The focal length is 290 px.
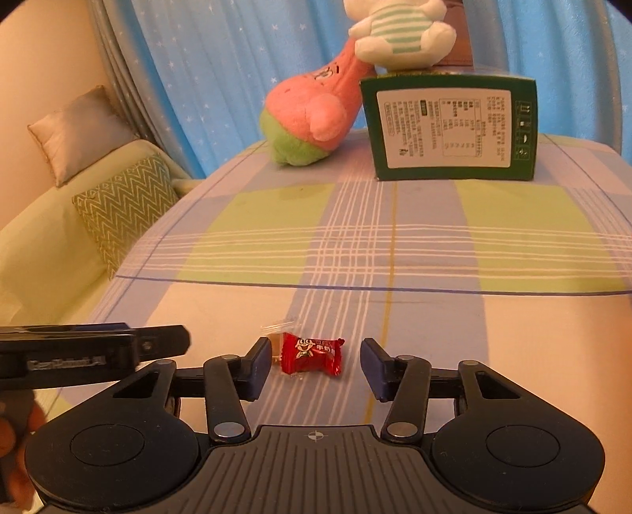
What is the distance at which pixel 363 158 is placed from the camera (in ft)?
1.322

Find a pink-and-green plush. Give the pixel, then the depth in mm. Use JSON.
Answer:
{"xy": [311, 118], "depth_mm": 347}

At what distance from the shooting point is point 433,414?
135mm

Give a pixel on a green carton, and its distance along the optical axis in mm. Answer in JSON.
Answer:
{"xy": [452, 129], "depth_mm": 271}

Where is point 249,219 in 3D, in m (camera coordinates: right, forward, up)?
(-0.078, 0.347, 0.066)

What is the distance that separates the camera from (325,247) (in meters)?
0.273

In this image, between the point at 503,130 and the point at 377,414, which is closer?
the point at 377,414

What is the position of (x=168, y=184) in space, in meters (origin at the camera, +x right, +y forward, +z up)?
(-0.575, 1.038, 0.353)

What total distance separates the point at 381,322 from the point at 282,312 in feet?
0.251

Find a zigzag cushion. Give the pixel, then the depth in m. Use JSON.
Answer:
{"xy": [124, 208], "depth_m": 0.899}

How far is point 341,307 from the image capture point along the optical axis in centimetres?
21.8

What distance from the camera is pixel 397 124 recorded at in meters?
0.288

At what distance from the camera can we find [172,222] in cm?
40.6

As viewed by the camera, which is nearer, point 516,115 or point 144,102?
point 516,115

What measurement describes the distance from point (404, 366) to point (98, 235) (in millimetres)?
1149

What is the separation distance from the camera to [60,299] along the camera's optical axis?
2.792 ft

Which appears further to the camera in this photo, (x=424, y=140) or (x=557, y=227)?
(x=424, y=140)

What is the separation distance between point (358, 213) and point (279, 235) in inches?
3.36

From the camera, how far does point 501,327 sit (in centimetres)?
16.9

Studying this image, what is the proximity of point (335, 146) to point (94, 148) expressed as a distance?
1.136 metres

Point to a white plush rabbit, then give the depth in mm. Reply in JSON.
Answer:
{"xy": [399, 33], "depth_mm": 235}

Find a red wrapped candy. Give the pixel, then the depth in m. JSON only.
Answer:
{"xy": [310, 352], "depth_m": 0.176}
